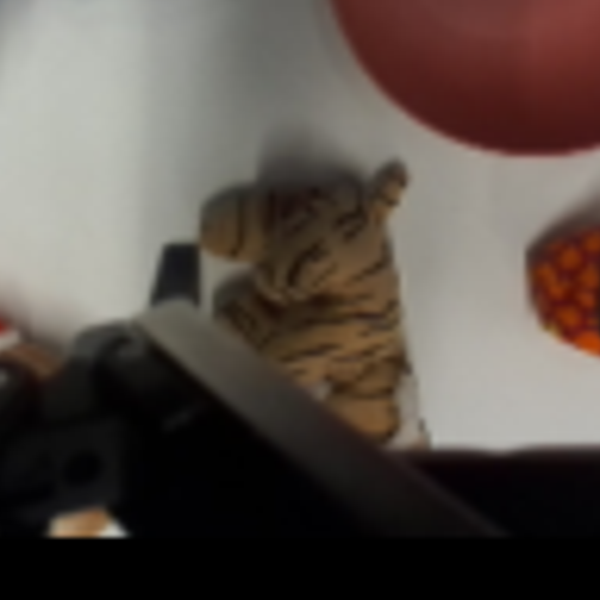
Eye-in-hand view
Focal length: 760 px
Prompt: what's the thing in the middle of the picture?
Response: it looks like a stuffed toy tiger.

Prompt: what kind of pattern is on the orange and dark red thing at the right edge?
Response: orange spots on dark red

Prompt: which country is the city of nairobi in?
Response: nairobi is in kenya.

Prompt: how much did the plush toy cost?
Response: i can't tell its price from the photo.

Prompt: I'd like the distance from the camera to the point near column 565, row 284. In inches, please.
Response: 13.7 inches.

